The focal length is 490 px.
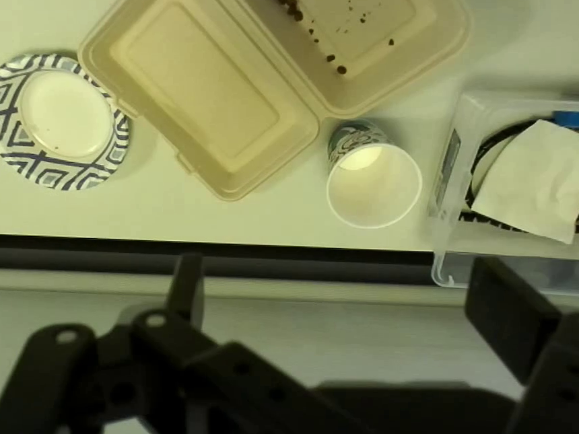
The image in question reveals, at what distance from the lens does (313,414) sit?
0.078m

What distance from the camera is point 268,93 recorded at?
0.523m

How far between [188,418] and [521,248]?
0.624m

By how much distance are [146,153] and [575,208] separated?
497 millimetres

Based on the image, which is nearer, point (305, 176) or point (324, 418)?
point (324, 418)

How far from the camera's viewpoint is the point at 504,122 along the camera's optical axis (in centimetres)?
55.8

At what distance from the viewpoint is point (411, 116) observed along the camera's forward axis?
55.3 cm

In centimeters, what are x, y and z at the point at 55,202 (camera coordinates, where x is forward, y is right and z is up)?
(58.2, -28.7, 1.7)

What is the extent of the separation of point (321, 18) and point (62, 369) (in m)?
0.463

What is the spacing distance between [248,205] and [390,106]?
0.198 metres

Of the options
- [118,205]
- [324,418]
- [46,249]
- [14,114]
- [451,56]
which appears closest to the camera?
[324,418]

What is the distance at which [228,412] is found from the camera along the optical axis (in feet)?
0.280

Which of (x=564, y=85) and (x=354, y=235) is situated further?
(x=354, y=235)

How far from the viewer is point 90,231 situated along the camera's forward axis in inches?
23.82

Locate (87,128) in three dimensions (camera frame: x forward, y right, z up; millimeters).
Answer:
(534, -225, 99)

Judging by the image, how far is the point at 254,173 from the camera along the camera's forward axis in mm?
555

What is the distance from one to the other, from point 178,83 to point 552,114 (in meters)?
0.398

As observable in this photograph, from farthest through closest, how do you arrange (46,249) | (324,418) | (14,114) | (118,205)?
(46,249)
(118,205)
(14,114)
(324,418)

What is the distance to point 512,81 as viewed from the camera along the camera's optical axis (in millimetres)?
540

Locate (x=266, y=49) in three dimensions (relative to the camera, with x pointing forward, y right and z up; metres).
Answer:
(0.474, -0.023, 0.160)

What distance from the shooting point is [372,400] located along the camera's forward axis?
94 millimetres

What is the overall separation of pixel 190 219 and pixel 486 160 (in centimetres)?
34.9

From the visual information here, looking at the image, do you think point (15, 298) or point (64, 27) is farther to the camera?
point (15, 298)
